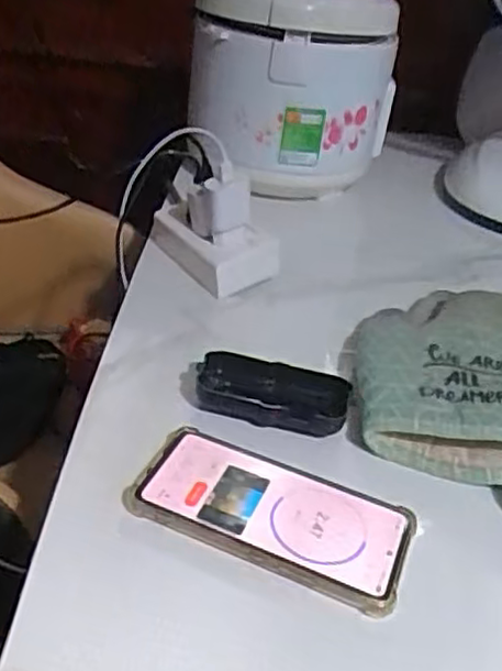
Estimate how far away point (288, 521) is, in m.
0.431
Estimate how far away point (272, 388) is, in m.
0.513
